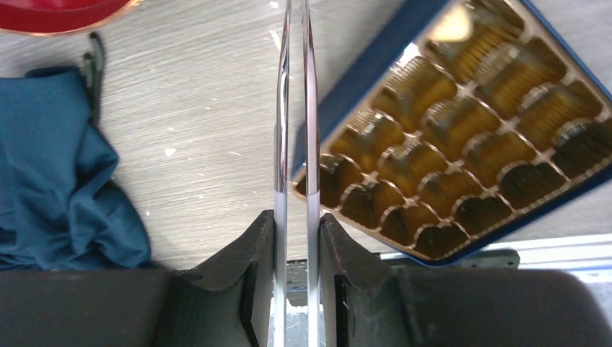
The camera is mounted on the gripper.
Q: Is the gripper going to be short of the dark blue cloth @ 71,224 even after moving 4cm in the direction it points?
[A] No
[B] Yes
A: B
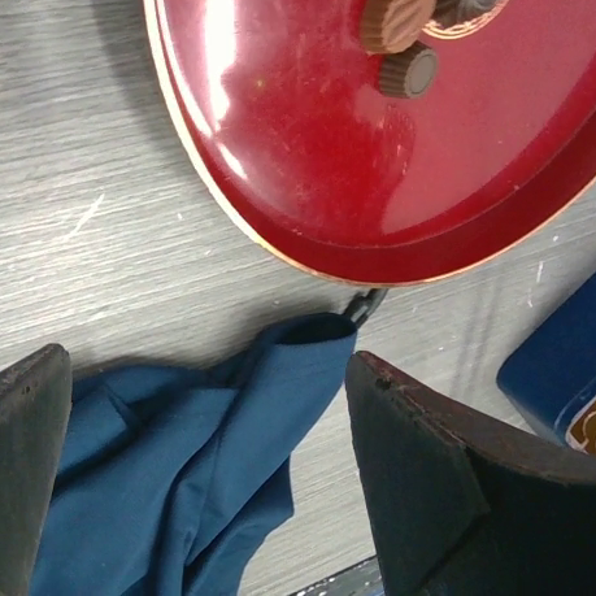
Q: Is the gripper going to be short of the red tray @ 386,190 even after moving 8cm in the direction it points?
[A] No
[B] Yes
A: B
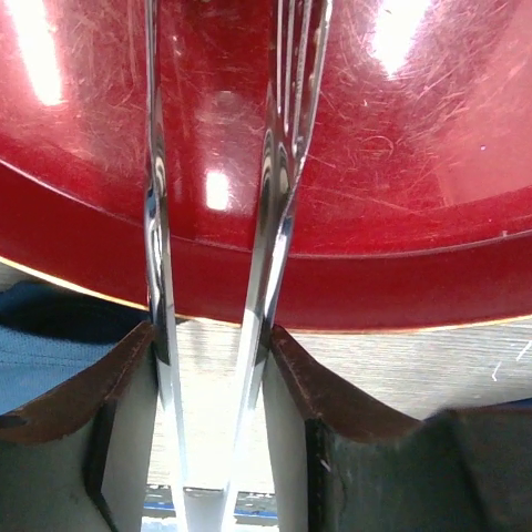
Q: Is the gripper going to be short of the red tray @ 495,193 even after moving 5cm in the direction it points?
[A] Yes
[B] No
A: B
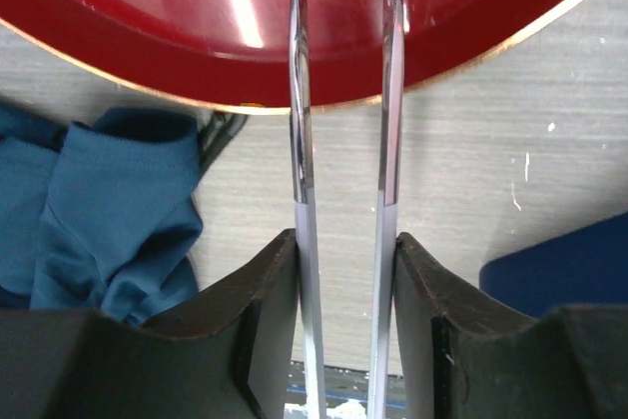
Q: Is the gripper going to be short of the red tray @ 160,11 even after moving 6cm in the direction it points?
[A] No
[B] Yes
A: B
